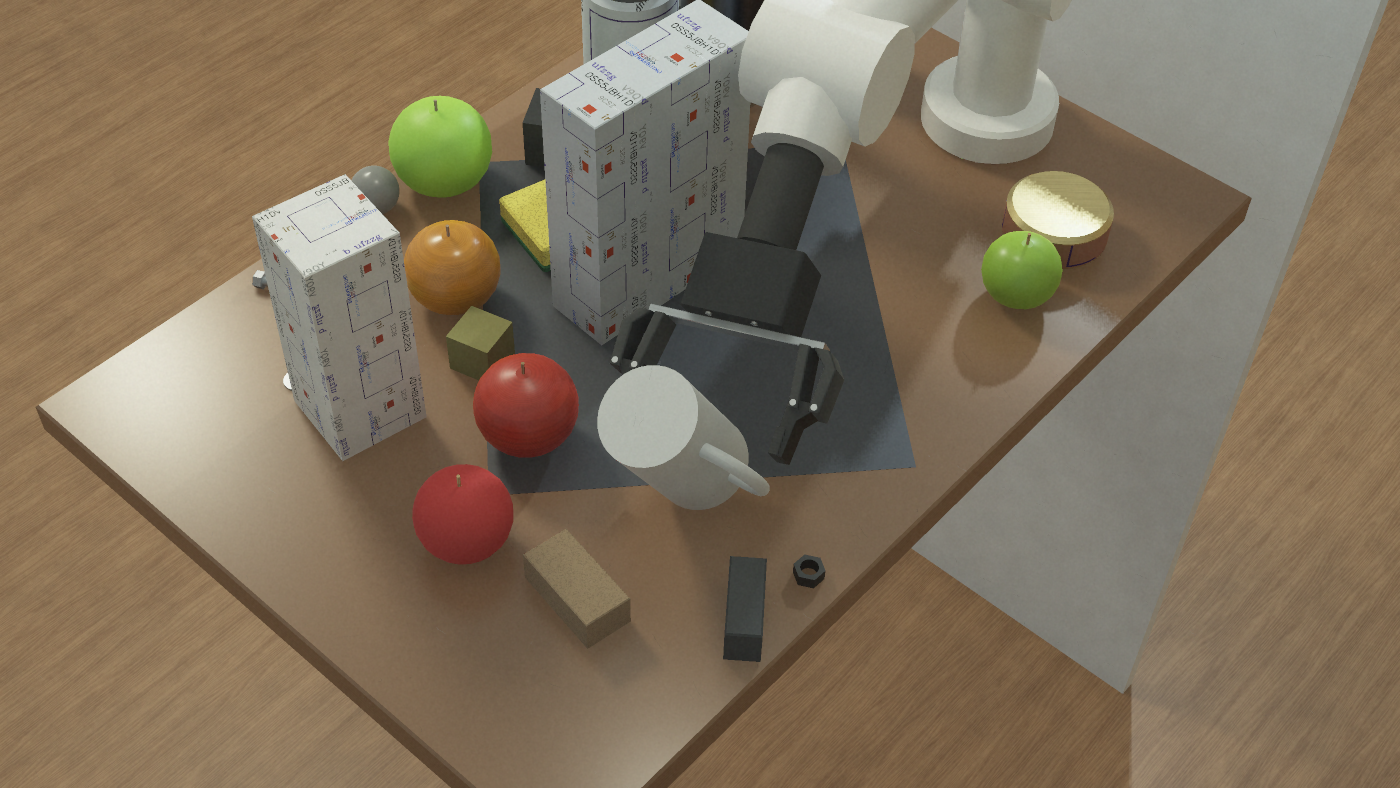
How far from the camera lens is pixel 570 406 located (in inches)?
49.70

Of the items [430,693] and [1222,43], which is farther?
[1222,43]

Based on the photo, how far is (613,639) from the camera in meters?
1.193

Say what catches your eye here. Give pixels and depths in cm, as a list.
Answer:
- can (1061, 214): 142.1 cm
- mug (675, 439): 114.7 cm

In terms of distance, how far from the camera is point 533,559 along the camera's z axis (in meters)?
1.200

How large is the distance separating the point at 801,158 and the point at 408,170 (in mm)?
363

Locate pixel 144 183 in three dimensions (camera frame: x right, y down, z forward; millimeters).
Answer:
(-865, -328, 2799)

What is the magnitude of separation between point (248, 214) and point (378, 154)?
0.759 feet

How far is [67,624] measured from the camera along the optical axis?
2263 mm

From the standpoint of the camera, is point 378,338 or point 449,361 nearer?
point 378,338

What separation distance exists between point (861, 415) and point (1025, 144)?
32.0cm

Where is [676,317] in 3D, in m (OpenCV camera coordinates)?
(-0.016, -0.052, 1.229)

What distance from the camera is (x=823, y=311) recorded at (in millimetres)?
1395

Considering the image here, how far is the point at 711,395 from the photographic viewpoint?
133.6 cm

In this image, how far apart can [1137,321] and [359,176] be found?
2.062ft

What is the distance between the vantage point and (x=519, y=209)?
142.6cm

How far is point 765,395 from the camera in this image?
1.337 meters

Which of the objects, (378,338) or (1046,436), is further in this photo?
(1046,436)
